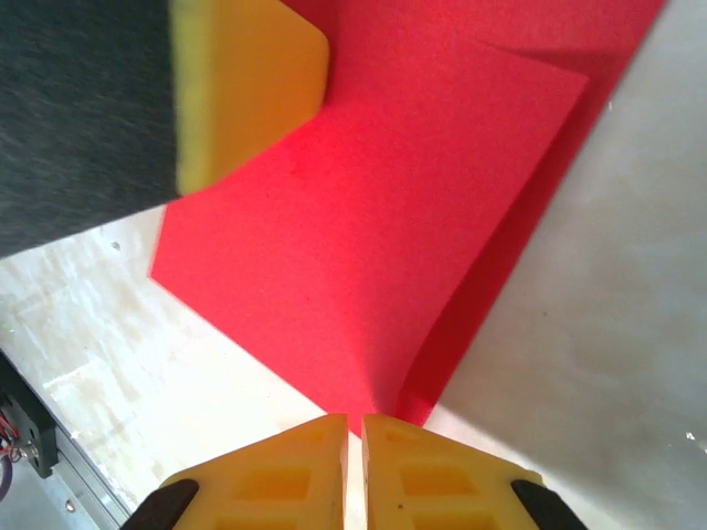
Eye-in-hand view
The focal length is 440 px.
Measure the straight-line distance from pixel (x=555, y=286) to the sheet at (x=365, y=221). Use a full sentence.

The segment joining pixel (x=555, y=286) and the sheet at (x=365, y=221) has a length of 4.0 cm.

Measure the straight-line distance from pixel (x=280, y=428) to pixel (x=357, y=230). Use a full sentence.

The segment joining pixel (x=280, y=428) and pixel (x=357, y=230) has a length of 7.8 cm.

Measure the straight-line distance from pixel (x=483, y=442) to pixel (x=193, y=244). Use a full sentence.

The segment joining pixel (x=483, y=442) and pixel (x=193, y=244) has a length of 9.9 cm.

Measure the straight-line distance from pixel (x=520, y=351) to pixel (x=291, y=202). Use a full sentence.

The segment joining pixel (x=520, y=351) and pixel (x=291, y=202) has a length of 6.1 cm.

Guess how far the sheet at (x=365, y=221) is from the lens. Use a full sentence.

The sheet at (x=365, y=221) has a depth from the camera of 9.5 cm.

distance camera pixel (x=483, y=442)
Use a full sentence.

From the viewpoint of this photo, pixel (x=483, y=442) is 9.6 cm away.

